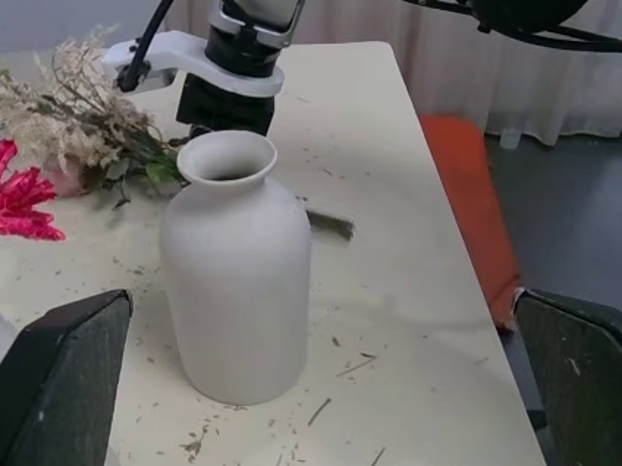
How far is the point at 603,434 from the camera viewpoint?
0.079 m

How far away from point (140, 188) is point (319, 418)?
26.9cm

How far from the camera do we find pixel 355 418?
309 mm

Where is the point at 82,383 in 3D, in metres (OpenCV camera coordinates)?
(-0.032, 0.021, 0.077)

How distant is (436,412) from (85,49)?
0.403 m

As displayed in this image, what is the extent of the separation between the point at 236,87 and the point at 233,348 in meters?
0.191

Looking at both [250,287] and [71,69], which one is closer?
[250,287]

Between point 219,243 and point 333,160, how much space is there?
28.8 centimetres

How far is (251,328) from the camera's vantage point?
0.279 metres

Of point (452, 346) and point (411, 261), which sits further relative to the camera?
point (411, 261)

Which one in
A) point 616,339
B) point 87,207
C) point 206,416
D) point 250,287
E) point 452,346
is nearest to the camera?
point 616,339

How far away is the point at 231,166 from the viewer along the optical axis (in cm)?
27.6

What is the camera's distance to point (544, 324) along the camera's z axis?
0.094 meters

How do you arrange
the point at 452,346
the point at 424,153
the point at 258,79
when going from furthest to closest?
the point at 424,153, the point at 258,79, the point at 452,346

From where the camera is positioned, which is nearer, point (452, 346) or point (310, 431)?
point (310, 431)

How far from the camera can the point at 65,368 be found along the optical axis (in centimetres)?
7.1

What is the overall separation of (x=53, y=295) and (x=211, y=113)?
0.551 feet

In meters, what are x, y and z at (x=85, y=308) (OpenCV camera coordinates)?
(-0.035, 0.012, 0.087)

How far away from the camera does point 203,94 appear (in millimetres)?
407

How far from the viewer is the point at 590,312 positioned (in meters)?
0.084

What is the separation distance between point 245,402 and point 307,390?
0.117ft

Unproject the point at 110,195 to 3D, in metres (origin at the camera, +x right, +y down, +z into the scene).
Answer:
(-0.168, -0.031, 0.477)

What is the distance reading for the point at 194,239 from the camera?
25.6 cm
